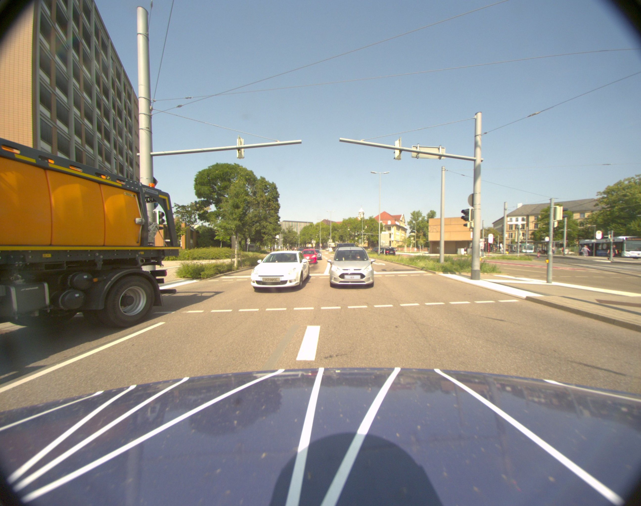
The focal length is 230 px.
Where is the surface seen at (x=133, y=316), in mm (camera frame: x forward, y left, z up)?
(4810, 4027, -1311)

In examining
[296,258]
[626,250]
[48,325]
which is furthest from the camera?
[626,250]

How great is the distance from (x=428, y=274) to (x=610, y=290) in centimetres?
657

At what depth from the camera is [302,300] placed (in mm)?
7291

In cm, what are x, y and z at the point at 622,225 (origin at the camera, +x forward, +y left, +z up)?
(5816, -7760, 771)

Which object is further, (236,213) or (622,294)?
(236,213)

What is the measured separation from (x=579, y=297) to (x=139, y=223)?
12.5 meters

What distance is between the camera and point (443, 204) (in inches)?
625

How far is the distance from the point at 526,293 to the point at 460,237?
1701 inches

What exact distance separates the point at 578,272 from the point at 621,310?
12785 millimetres

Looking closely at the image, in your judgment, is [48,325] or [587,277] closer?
[48,325]

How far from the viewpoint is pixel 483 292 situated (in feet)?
25.8

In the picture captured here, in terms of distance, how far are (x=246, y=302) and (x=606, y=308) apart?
373 inches

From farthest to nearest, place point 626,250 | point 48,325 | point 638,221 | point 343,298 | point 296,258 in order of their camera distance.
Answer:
point 638,221
point 626,250
point 296,258
point 343,298
point 48,325

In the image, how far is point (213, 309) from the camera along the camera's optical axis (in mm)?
6417

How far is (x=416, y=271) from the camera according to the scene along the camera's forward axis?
1467cm

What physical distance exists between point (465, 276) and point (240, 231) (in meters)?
15.0

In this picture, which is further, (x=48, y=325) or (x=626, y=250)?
(x=626, y=250)

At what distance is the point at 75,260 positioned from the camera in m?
3.72

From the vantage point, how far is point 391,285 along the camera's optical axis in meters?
9.70

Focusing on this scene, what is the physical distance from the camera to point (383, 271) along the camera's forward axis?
15171 mm

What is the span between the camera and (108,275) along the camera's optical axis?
4.76m

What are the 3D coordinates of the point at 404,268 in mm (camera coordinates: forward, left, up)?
(16563, -6058, -944)
